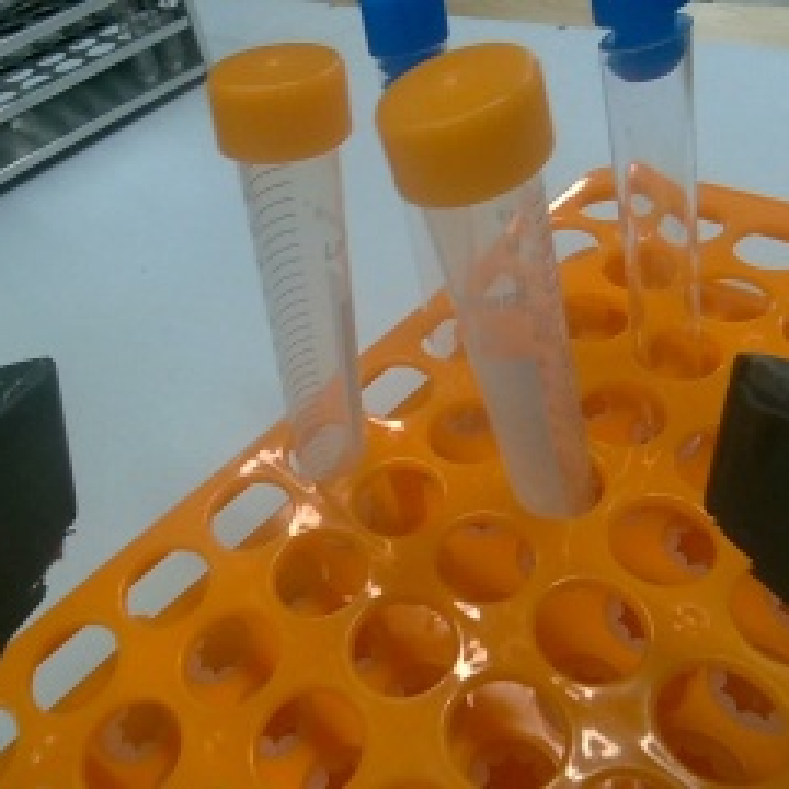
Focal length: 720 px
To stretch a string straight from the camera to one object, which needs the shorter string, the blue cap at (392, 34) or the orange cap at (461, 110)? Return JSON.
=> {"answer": "the orange cap"}
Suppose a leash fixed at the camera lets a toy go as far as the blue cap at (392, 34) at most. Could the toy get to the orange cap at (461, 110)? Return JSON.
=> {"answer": "yes"}
